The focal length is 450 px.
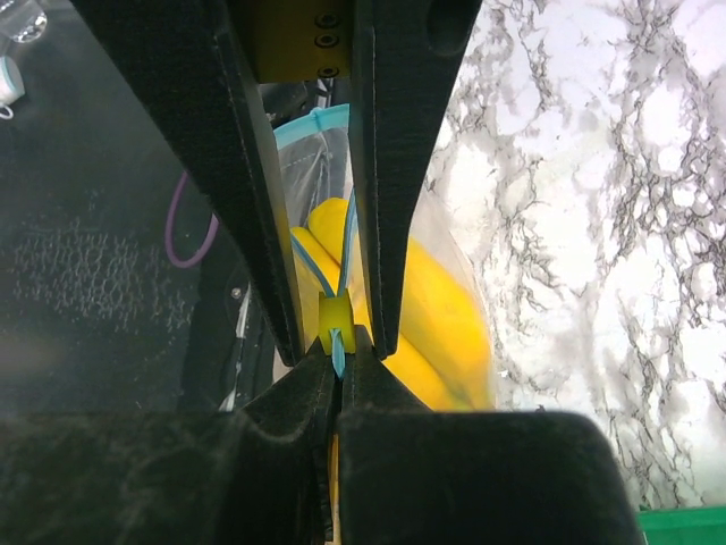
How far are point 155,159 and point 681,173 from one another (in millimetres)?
611

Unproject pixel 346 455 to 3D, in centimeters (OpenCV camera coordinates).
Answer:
(-0.1, 1.3, 3.2)

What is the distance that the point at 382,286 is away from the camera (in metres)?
0.105

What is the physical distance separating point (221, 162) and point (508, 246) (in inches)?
16.67

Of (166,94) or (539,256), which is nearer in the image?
(166,94)

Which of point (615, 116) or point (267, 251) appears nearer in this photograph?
point (267, 251)

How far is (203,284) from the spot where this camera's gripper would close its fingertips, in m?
0.397

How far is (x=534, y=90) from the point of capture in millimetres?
517

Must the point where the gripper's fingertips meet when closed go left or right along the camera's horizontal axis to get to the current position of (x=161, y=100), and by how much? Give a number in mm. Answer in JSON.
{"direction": "left", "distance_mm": 28}

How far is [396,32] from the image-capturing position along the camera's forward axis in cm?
6.9

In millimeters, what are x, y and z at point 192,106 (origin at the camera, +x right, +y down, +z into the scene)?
(-29, -28, 74)

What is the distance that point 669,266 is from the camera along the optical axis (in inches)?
17.19

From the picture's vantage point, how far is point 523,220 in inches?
18.60

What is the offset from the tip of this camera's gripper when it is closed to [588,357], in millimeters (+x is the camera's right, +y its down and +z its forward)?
(218, 58, 274)

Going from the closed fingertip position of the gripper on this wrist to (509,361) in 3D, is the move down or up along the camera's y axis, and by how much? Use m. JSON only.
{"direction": "down", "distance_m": 0.064}

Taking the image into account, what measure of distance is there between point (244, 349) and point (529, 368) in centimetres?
29.1

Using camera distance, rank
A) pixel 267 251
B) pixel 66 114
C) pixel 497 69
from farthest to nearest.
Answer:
pixel 66 114
pixel 497 69
pixel 267 251

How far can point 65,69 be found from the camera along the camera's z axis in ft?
2.101

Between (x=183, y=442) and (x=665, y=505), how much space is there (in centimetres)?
47.7

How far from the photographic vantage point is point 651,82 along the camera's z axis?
499mm

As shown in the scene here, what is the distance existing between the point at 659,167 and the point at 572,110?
0.367 ft

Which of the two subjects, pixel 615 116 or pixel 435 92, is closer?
pixel 435 92

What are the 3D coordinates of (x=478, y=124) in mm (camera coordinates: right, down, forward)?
(130, -176, 515)

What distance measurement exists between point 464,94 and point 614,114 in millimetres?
169

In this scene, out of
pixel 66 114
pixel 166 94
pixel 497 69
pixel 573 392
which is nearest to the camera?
pixel 166 94

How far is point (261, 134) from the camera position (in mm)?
90

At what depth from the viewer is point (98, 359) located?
0.496m
